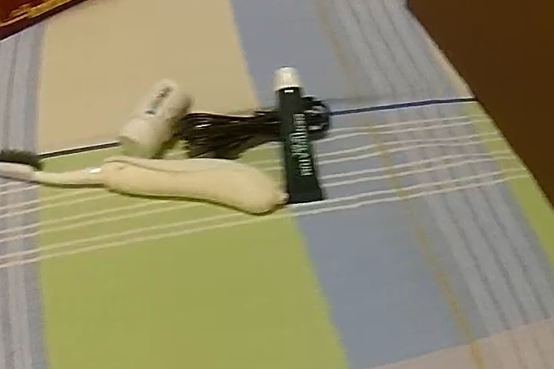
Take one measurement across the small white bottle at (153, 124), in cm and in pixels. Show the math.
Physical size ≈ 5.2 cm
Edge pixels: (129, 155), (183, 89)
Size in the image = √((183 − 129)² + (155 − 89)²) = 85 px
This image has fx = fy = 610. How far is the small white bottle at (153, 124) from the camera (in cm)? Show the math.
Distance = focal length × physical size / size in the image = 610 × 5.2 / 85 = 37.3 cm
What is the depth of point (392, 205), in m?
0.363
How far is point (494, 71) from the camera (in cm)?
39.2
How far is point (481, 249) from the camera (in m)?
0.356
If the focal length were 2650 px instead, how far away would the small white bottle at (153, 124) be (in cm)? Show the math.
Distance = focal length × physical size / size in the image = 2650 × 5.2 / 85 = 162.1 cm
